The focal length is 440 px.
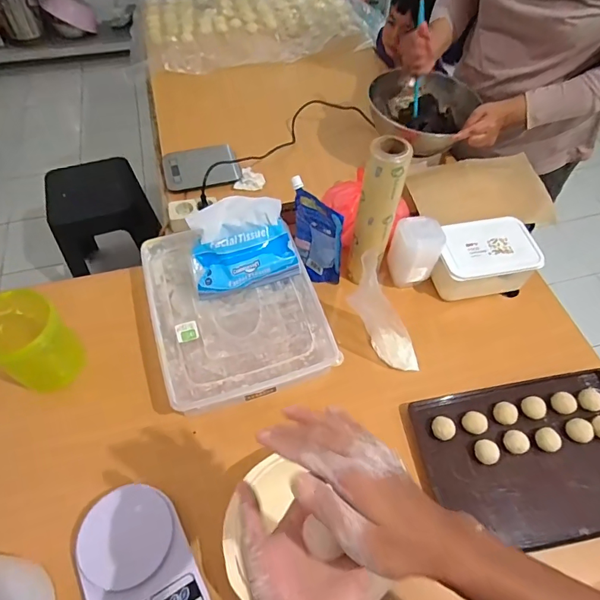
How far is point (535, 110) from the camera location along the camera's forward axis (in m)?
0.936

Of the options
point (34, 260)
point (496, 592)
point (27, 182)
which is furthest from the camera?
point (27, 182)

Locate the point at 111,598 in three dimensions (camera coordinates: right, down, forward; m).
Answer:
(-0.244, 0.385, 0.564)

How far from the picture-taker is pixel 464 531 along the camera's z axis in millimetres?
324

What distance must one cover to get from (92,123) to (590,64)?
86.31 inches

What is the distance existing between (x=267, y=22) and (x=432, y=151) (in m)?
0.887

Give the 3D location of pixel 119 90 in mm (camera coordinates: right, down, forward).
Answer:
(-923, -1072, 2232)

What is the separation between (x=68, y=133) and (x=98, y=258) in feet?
3.539

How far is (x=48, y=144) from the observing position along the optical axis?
2.274 m

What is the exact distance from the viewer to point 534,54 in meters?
0.890

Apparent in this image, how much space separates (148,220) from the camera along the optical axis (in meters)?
1.501

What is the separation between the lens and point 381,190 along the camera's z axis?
2.245 feet

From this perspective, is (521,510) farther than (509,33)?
No

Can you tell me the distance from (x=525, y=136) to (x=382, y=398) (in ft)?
2.277

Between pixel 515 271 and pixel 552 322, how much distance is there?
0.466 feet

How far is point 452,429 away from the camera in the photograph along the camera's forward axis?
27.63 inches

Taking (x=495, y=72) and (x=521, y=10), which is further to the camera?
(x=495, y=72)

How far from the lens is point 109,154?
2.279 metres

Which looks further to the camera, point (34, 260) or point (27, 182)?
point (27, 182)

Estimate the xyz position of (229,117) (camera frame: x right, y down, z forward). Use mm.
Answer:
(-192, -493, 1180)

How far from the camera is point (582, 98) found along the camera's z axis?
874mm

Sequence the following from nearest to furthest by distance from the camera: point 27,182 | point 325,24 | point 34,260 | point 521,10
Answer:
point 521,10
point 325,24
point 34,260
point 27,182

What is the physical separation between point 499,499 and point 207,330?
1.747 ft
